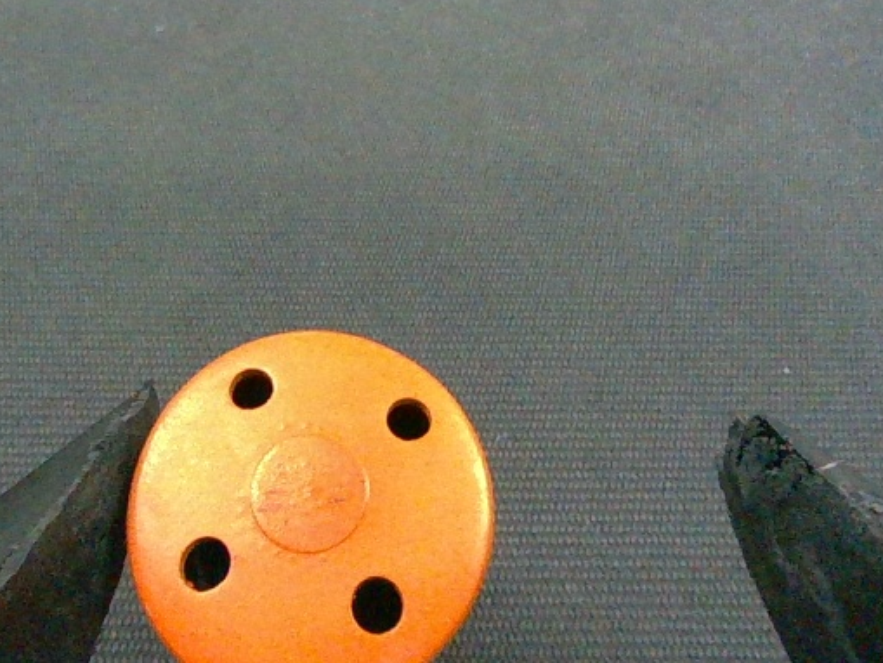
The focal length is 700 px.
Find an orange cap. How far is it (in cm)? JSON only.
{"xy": [313, 523], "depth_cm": 7.8}
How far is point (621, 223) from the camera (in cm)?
21.0
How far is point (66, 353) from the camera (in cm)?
18.4
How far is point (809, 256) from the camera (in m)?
0.203
